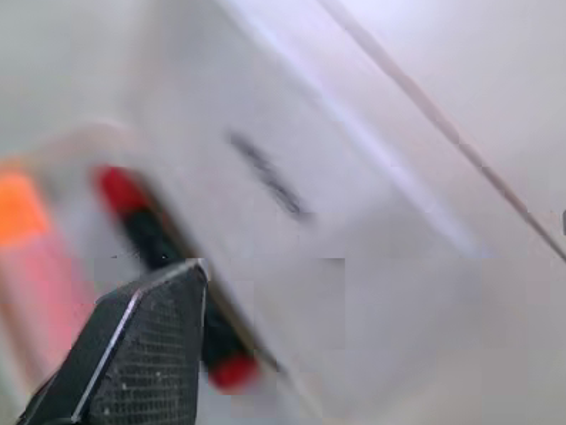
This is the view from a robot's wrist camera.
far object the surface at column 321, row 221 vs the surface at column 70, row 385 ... The surface at column 321, row 221
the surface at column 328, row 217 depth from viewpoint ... 18.8 centimetres
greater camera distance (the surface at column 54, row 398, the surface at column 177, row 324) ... The surface at column 177, row 324
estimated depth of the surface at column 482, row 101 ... 31.7 centimetres
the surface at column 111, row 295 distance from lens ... 8.2 centimetres
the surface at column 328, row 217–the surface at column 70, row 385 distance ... 12.9 centimetres
